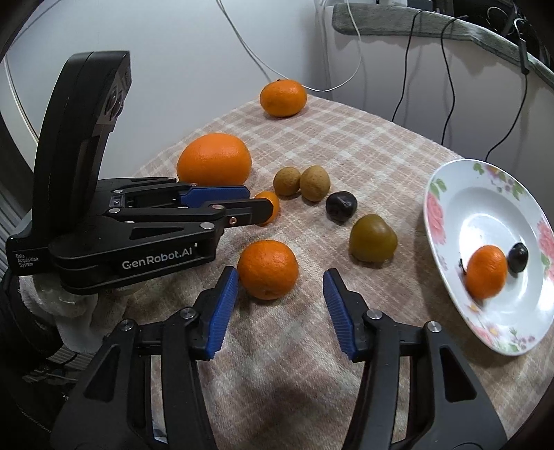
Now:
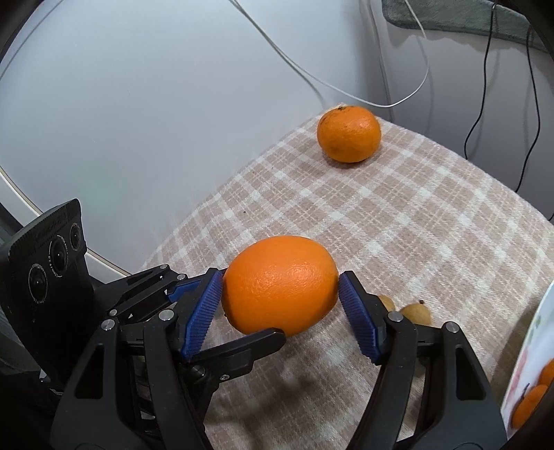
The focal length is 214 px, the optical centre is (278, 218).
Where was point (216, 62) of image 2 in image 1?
[198, 45]
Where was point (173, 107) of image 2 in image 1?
[162, 71]
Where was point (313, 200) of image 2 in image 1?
[250, 135]
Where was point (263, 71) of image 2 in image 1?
[229, 56]
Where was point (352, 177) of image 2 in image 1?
[281, 123]
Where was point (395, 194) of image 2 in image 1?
[310, 129]
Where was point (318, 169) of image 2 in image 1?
[258, 121]
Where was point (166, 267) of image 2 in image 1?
moved
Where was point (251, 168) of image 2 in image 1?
[209, 124]
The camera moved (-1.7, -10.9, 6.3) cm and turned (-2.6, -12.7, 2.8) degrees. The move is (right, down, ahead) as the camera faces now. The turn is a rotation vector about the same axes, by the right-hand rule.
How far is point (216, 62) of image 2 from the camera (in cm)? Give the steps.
In image 1: (198, 45)
Lens distortion: too large to triangulate
Depth by eye: about 20.0 cm
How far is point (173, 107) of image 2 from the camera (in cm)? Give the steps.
In image 1: (162, 71)
Lens distortion: too large to triangulate
Depth by eye: about 20.7 cm
